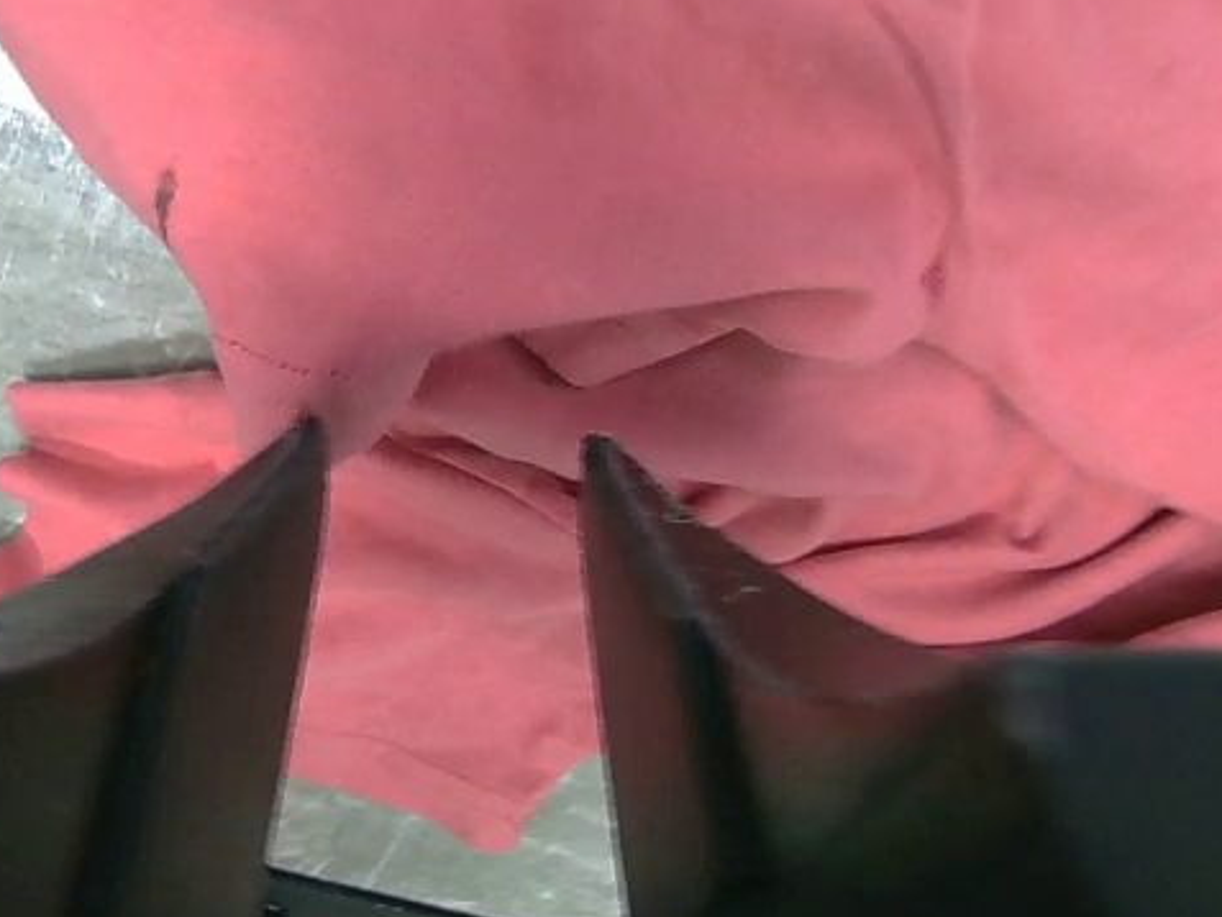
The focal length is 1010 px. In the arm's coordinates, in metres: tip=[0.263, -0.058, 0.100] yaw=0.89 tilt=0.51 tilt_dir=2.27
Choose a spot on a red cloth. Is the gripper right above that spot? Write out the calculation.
Red cloth: pixel (849, 162)
Going straight down, the gripper lands at: (442, 381)
Gap right in the picture ≈ 0.075 m
Gap up in the picture ≈ 0.034 m
Picture right, in the arm's axes = (cos(yaw), sin(yaw)) = (cos(0.89), sin(0.89)) = (0.629, 0.777)
Picture up, in the arm's axes = (-sin(yaw), cos(yaw)) = (-0.777, 0.629)
Move = gap right · picture right + gap up · picture up = 0.075 · (0.629, 0.777) + 0.034 · (-0.777, 0.629) = (0.021, 0.080) m
Goal = tip + move = (0.263, -0.058) + (0.021, 0.080) = (0.284, 0.022) m
Distance to move = √(0.021² + 0.080²) = 0.083 m
Lined up (within 0.02 m)? 0.083 ≥ 0.02, so no
